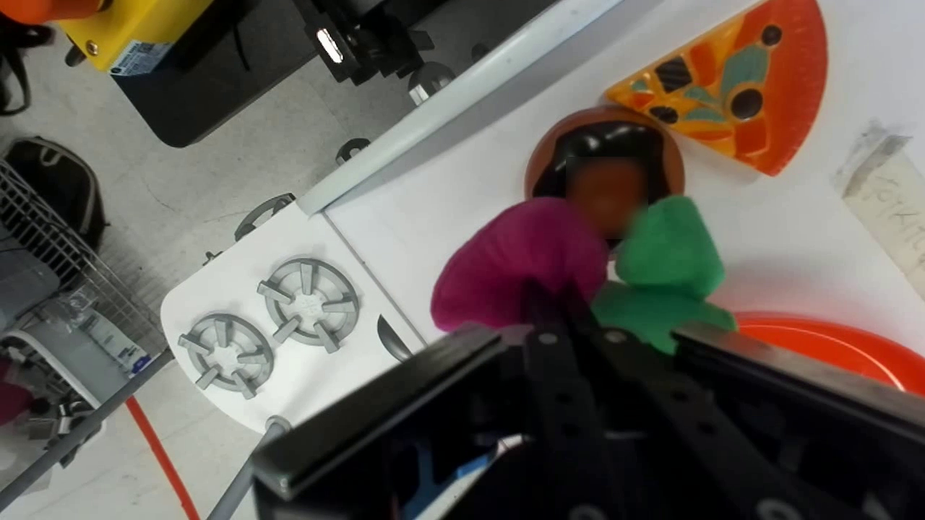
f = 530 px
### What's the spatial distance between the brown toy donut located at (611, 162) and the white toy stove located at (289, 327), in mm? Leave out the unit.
636

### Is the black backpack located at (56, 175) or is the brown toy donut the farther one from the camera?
black backpack

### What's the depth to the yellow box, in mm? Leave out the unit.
288

